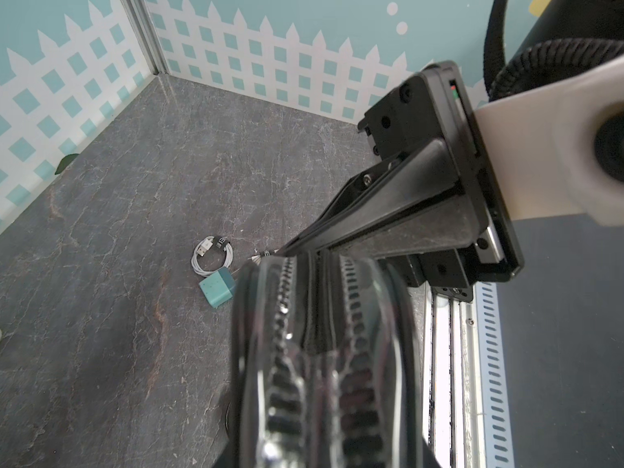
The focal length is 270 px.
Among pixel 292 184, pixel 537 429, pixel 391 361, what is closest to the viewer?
pixel 391 361

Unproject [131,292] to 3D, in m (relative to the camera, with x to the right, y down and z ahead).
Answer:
(-0.276, 0.085, 0.439)

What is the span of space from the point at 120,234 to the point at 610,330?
86.4 centimetres

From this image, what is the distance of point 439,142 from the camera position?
107 millimetres

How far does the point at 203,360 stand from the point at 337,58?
2.001 feet

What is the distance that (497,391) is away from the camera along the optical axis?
1.309 ft

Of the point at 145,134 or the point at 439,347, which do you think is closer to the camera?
the point at 439,347

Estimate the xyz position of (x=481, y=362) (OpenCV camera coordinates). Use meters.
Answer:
(0.268, 0.188, 0.418)

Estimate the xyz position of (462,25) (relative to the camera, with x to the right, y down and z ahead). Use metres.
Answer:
(0.282, -0.364, 0.488)

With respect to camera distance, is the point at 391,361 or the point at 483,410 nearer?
the point at 391,361

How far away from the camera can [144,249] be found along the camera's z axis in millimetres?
475

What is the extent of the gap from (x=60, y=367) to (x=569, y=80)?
0.556m

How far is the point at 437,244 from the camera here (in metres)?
0.111

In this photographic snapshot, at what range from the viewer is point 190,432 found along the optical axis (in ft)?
1.178

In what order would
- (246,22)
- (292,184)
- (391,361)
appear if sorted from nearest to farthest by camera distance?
(391,361) → (292,184) → (246,22)

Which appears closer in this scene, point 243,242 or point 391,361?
point 391,361

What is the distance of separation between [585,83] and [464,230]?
5.7 centimetres

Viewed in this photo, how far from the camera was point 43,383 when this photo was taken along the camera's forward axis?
0.377 meters

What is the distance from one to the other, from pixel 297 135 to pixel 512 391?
596 mm

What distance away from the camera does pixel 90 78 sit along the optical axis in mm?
593

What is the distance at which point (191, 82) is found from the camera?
27.55 inches

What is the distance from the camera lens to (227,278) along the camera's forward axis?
431 mm

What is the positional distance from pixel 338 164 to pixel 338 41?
242mm
